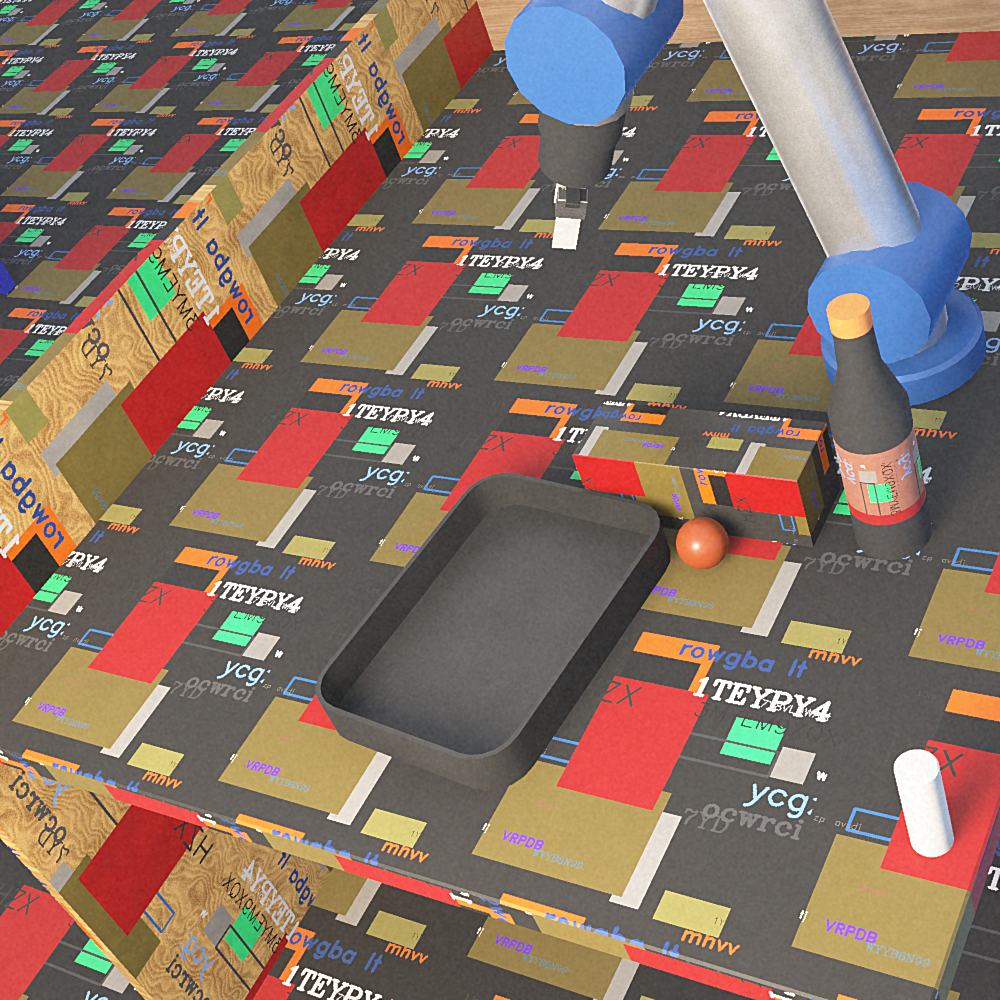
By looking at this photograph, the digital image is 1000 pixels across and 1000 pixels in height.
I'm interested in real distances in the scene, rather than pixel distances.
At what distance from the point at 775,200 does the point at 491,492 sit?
0.489 m

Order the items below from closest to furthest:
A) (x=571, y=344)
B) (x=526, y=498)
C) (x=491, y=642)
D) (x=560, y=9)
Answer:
1. (x=560, y=9)
2. (x=491, y=642)
3. (x=526, y=498)
4. (x=571, y=344)

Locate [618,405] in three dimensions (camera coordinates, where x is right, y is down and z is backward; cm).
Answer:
(10.3, -8.2, -134.9)

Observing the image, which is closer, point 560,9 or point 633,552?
point 560,9

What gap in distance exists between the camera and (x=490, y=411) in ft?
5.007

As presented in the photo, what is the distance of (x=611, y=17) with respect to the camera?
3.919ft

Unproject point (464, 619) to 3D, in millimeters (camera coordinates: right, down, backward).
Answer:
(-30, 102, -1324)

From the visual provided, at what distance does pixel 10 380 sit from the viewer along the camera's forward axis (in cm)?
317.2

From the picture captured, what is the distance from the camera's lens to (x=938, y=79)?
1.707 metres

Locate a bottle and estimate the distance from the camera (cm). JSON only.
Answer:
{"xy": [875, 439], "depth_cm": 114.4}

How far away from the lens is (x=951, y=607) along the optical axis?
1.176 meters

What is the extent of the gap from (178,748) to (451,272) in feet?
2.148

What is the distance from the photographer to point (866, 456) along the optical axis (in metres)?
1.157

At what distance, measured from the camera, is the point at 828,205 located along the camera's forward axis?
1261mm

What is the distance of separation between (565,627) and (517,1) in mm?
1054

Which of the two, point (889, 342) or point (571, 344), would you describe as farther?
point (571, 344)

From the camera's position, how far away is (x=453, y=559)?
4.537ft

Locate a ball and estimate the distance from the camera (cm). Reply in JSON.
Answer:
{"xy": [702, 543], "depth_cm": 125.5}

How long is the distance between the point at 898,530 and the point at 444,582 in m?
0.394
